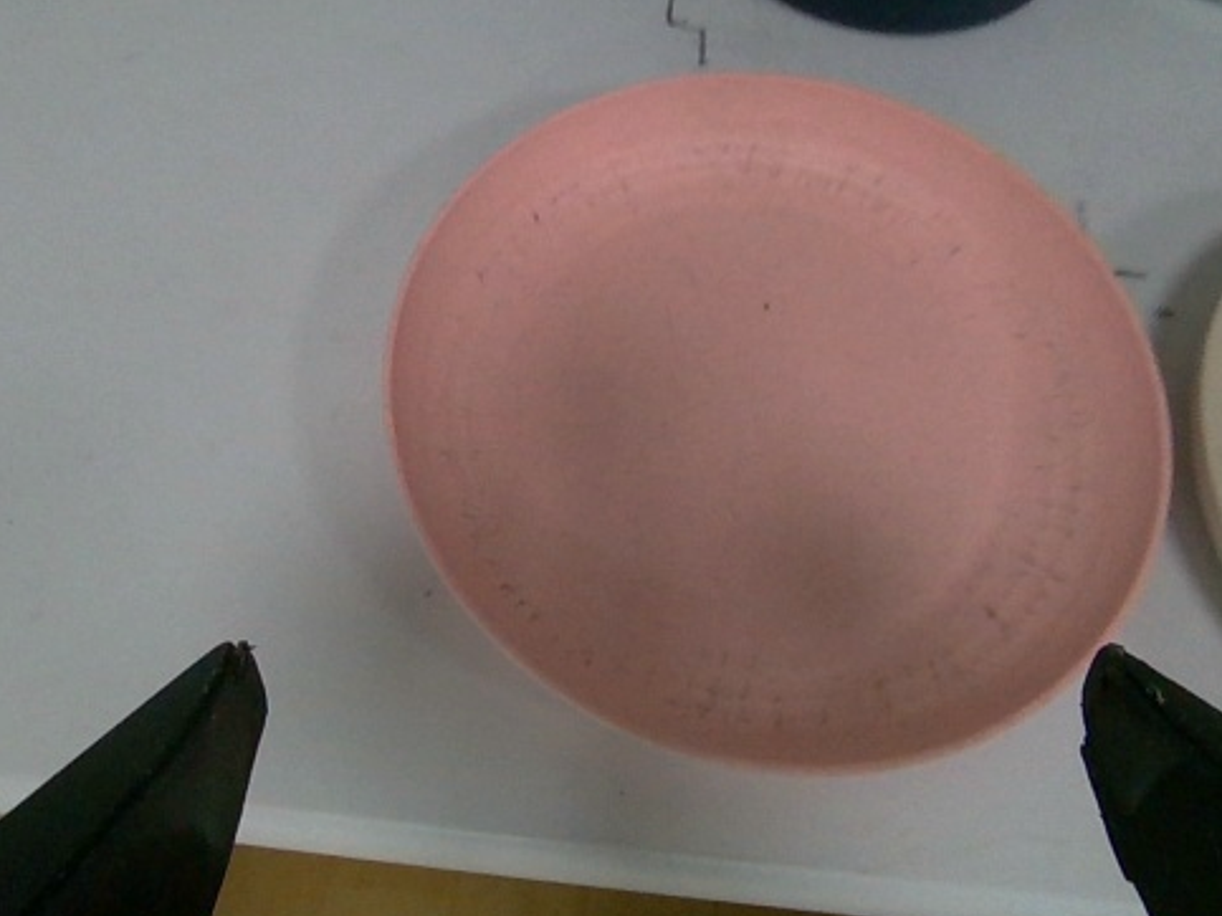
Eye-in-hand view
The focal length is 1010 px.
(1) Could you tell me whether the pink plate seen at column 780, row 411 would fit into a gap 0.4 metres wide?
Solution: yep
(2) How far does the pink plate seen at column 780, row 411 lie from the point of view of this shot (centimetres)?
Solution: Somewhere near 32.0 centimetres.
